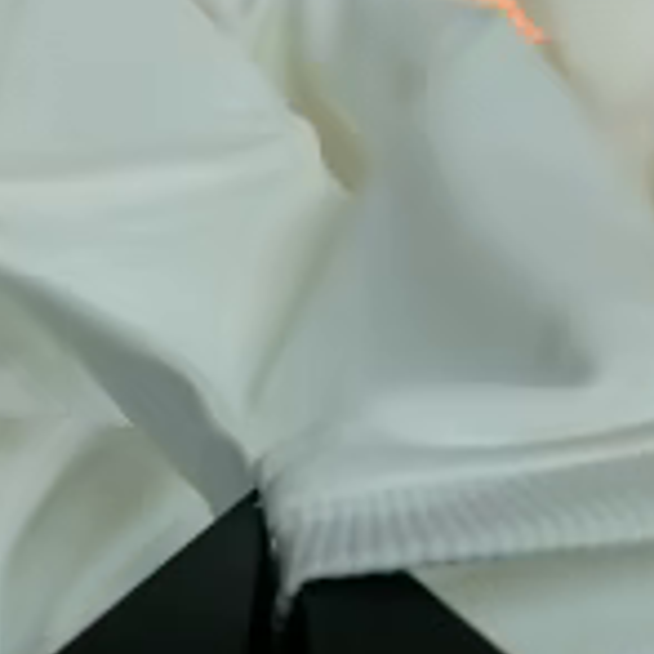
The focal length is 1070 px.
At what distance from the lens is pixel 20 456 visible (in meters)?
0.343

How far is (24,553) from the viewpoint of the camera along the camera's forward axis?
1.147ft

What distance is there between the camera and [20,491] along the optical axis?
0.344 meters

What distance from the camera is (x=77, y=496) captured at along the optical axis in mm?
356

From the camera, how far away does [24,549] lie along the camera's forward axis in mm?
349

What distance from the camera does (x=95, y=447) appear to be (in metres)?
0.355

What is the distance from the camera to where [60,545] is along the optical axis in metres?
0.355

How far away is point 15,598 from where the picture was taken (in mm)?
349
